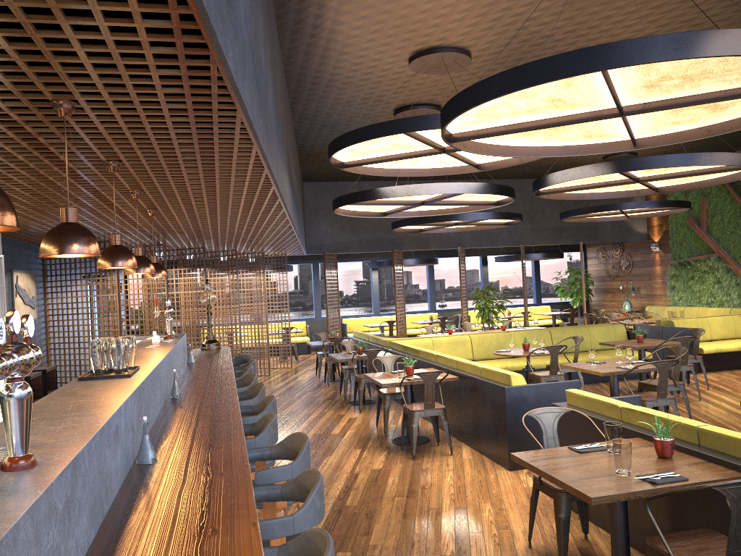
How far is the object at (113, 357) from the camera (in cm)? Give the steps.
Edge pixels: (114, 337), (116, 373)
True size ≈ 20.5 cm
Size in pixels = √((116 - 114)² + (373 - 337)²) = 36 px
Focal length ≈ 640 px
Depth = focal length × true size / size in pixels = 640 × 20.5 / 36 = 364.4 cm
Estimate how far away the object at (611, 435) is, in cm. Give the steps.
Edge pixels: (608, 421), (611, 452)
True size ≈ 18.9 cm
Size in pixels = √((611 - 608)² + (452 - 421)²) = 31 px
Depth = focal length × true size / size in pixels = 640 × 18.9 / 31 = 390.2 cm
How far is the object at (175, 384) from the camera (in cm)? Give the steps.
Edge pixels: (175, 369), (175, 399)
True size ≈ 22.1 cm
Size in pixels = 399 - 369 = 30 px
Depth = focal length × true size / size in pixels = 640 × 22.1 / 30 = 471.5 cm
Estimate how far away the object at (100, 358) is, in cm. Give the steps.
Edge pixels: (99, 338), (101, 373)
True size ≈ 19.9 cm
Size in pixels = √((101 - 99)² + (373 - 338)²) = 35 px
Depth = focal length × true size / size in pixels = 640 × 19.9 / 35 = 363.9 cm
